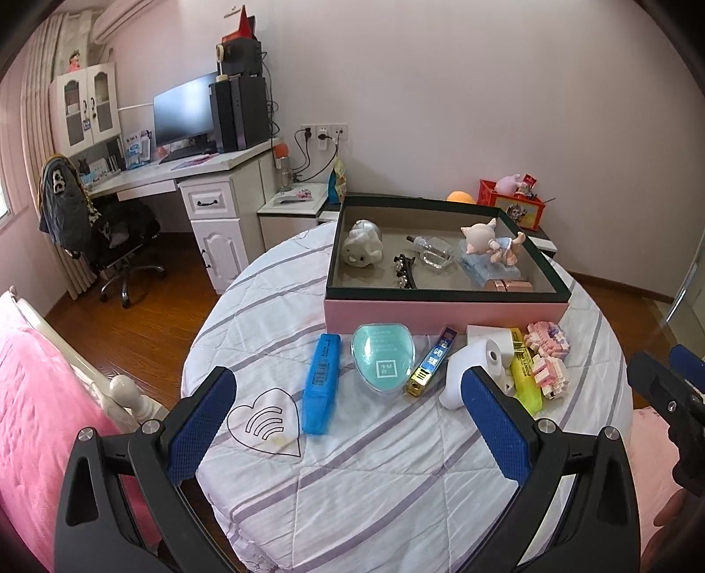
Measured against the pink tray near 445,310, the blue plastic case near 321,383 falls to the left in the image.
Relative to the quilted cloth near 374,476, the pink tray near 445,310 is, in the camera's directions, 75 millimeters right, 117 millimeters up and 86 millimeters forward.
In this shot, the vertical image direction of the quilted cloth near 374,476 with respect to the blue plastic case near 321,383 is down.
